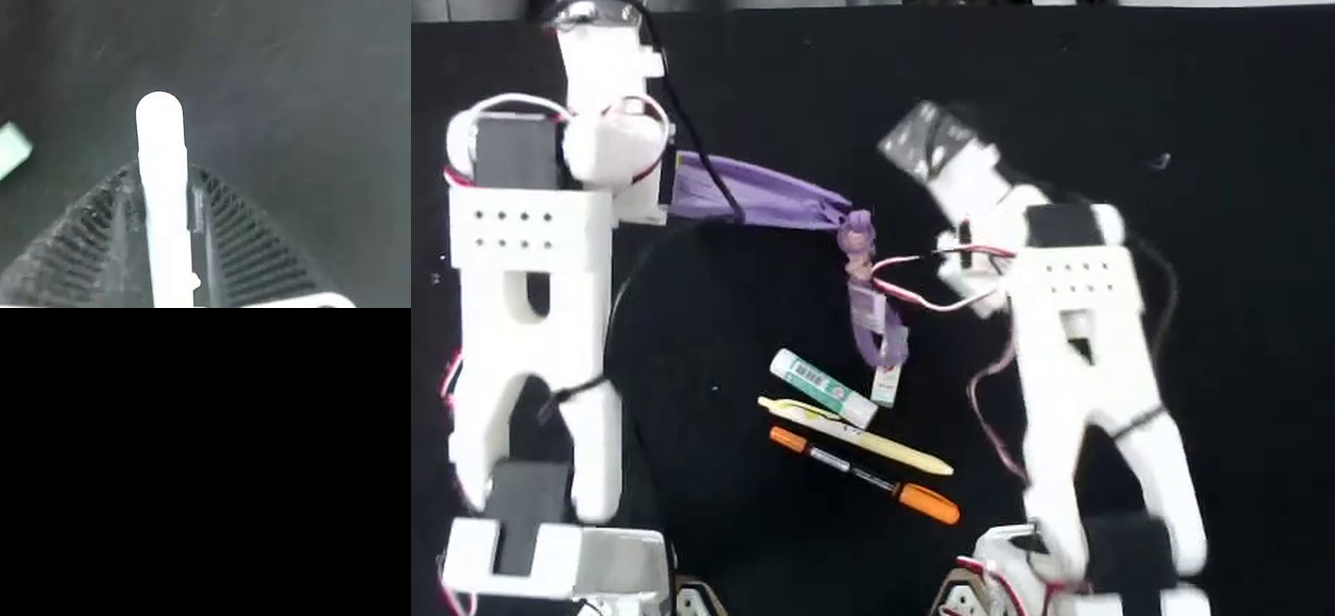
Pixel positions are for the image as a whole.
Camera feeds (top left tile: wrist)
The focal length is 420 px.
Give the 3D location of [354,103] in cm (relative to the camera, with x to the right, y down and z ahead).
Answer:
(9.6, -3.2, 27.3)

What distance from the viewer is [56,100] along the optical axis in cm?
21.7

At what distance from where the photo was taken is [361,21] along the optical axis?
0.27 m

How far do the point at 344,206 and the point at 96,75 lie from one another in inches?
6.81

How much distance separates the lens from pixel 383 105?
280 millimetres

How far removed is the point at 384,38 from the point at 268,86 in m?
0.09

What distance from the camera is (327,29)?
0.26 metres

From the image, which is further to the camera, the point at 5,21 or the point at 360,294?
the point at 360,294

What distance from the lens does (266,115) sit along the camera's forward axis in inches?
10.04

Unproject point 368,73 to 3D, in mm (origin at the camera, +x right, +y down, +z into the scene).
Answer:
(105, -52, 275)

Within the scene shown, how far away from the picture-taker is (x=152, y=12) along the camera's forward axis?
0.750 feet

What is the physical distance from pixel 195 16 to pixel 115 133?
8.0cm

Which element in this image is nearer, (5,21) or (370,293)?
(5,21)

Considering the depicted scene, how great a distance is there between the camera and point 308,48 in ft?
0.85

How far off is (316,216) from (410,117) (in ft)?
0.31

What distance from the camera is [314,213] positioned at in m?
0.27
